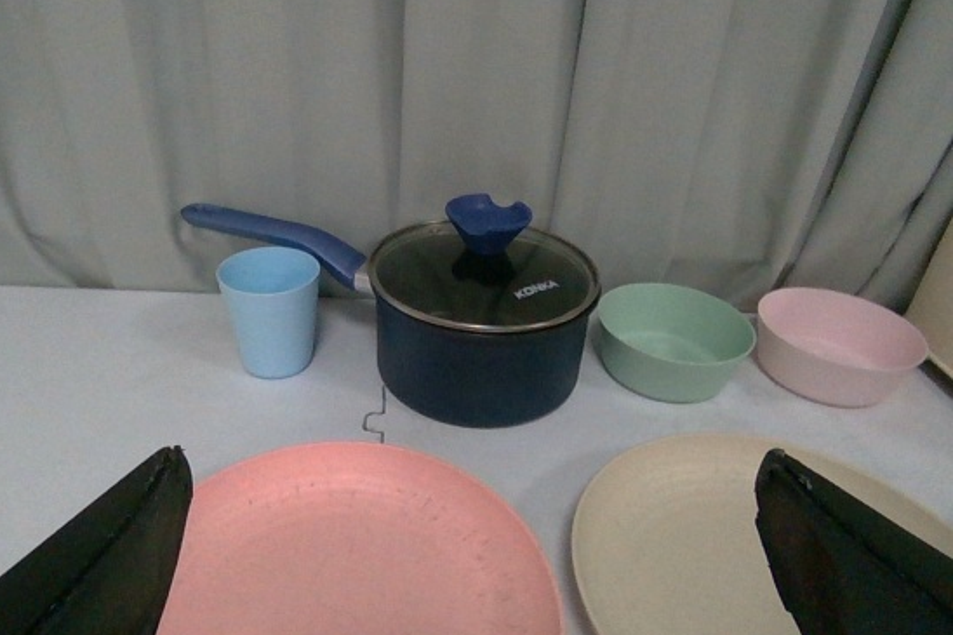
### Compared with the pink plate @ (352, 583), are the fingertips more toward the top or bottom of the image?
Top.

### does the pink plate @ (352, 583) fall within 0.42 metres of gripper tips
Yes.

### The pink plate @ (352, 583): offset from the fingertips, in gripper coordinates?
0.033 metres left, 0.253 metres down, 0.177 metres forward.

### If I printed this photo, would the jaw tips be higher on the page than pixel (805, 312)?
No.

